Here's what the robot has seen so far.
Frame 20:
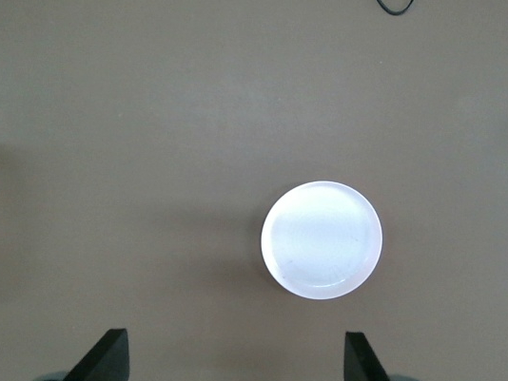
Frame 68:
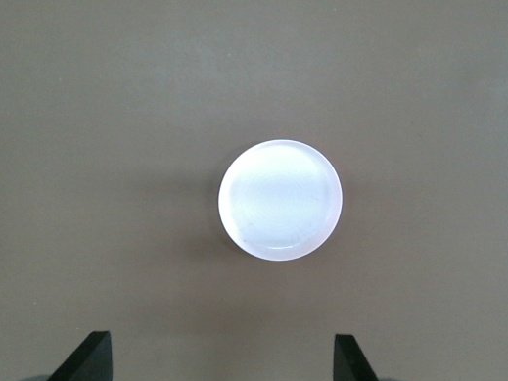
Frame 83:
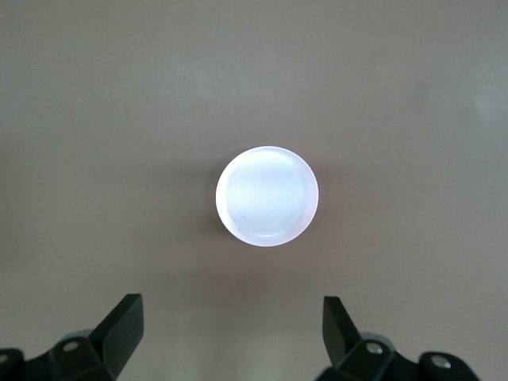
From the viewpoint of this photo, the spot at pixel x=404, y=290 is 63.3cm away.
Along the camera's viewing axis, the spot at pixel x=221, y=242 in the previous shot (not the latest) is 59.4cm out.
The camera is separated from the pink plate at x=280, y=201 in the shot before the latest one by 58.2cm.
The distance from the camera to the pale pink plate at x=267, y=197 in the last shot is 56.7cm.
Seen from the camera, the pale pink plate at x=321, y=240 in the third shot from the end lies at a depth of 57.2cm.
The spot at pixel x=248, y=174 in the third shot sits 55.4cm from the camera.
